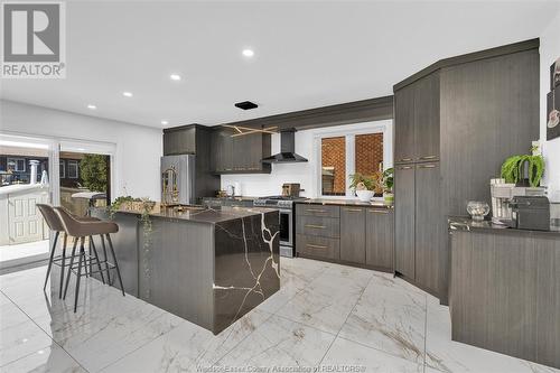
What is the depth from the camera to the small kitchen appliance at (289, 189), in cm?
471.1
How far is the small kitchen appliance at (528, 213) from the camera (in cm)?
176.7
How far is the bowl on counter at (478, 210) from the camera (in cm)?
224.0
